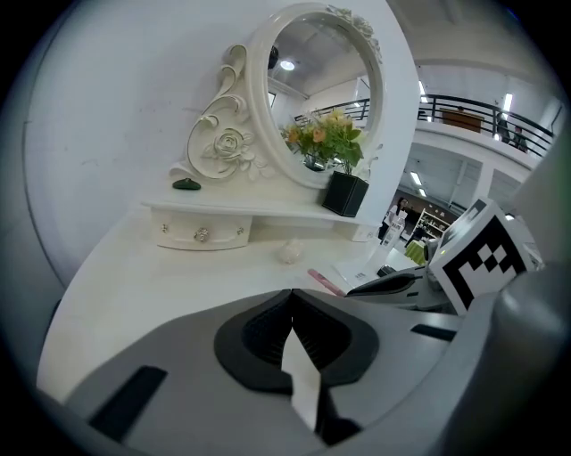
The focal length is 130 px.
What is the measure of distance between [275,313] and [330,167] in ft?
1.513

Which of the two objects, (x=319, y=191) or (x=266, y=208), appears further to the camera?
(x=319, y=191)

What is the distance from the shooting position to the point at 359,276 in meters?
0.277

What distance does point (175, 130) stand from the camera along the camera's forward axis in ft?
0.674

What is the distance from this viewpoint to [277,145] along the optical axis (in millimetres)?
293

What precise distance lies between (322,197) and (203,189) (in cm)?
35.3

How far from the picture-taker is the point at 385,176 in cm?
65.1

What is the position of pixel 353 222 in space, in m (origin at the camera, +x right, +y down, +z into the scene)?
(0.212, -0.011, 0.403)

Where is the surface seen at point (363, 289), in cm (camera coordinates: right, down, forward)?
(10.5, 8.8, 16.0)

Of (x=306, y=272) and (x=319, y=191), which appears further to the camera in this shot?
(x=319, y=191)

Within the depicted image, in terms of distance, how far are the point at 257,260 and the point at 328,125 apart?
32.5cm

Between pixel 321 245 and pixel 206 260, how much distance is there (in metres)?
0.291

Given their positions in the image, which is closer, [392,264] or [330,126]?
[330,126]

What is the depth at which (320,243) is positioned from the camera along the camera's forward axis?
0.388 meters

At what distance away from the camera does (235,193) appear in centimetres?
30.0

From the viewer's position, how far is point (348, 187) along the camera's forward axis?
35.5 centimetres

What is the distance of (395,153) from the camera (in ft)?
2.034

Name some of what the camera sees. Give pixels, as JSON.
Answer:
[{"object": "oval mirror", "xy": [320, 88]}]
